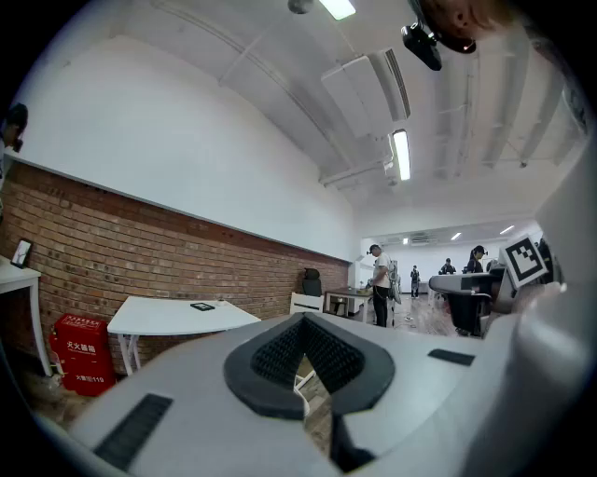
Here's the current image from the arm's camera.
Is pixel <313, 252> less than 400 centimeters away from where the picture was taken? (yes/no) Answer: yes
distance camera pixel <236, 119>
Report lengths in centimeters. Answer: The estimated depth of pixel <236, 119> from the camera is 118.0 centimeters.
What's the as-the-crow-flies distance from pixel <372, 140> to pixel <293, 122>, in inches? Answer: The direct distance between pixel <372, 140> and pixel <293, 122> works out to 50.2 inches.
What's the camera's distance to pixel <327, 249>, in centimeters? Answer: Pixel <327, 249> lies at roughly 238.9 centimeters from the camera.
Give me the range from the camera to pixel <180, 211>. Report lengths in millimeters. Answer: From the viewpoint of this photo, pixel <180, 211> is 850 millimeters away.
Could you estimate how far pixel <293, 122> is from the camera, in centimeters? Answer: Seen from the camera, pixel <293, 122> lies at a depth of 160.1 centimeters.
